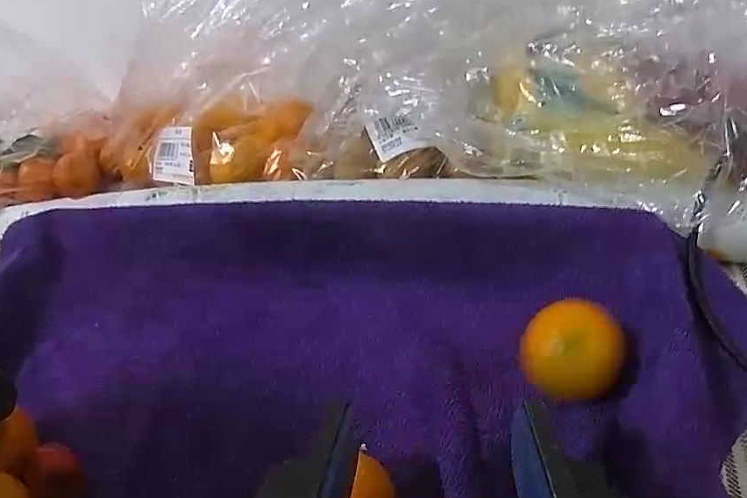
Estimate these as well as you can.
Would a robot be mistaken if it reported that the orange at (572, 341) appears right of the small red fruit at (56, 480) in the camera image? no
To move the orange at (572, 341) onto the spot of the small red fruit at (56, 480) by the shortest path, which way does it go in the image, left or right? left
